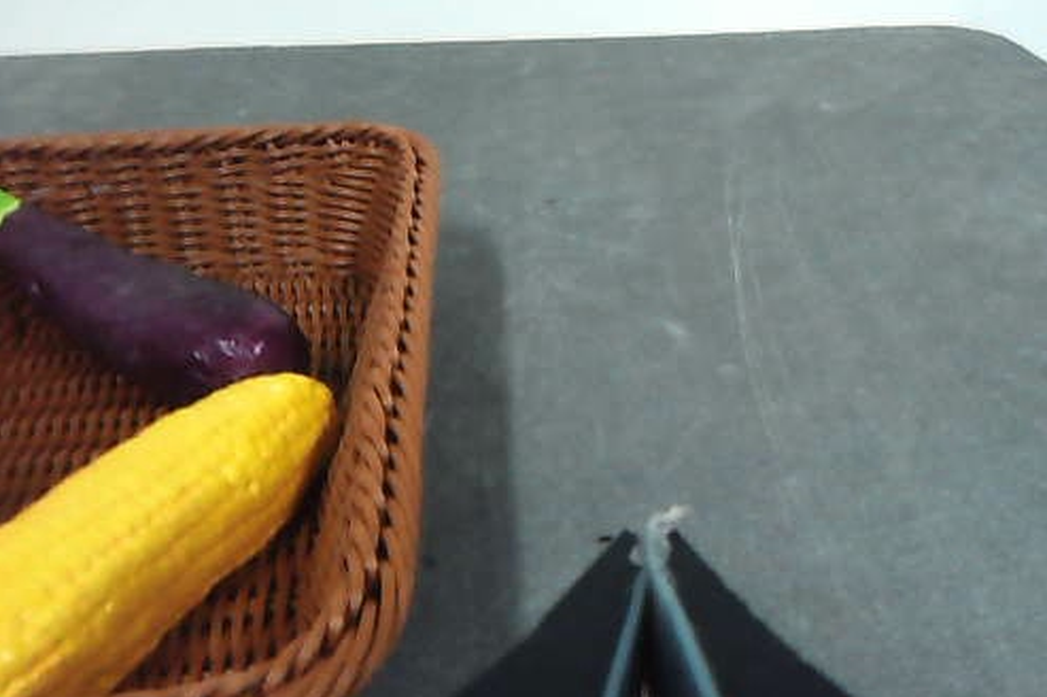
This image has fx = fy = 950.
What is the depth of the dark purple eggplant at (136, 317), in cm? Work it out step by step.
Physical size ≈ 3.9 cm
Edges: (116, 367), (160, 259)
Apparent size = √((160 - 116)² + (367 - 259)²) = 117 px
Distance = focal length × physical size / apparent size = 950 × 3.9 / 117 = 31.7 cm
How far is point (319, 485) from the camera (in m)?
0.286
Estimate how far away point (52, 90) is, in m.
0.598
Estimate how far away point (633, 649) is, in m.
0.101
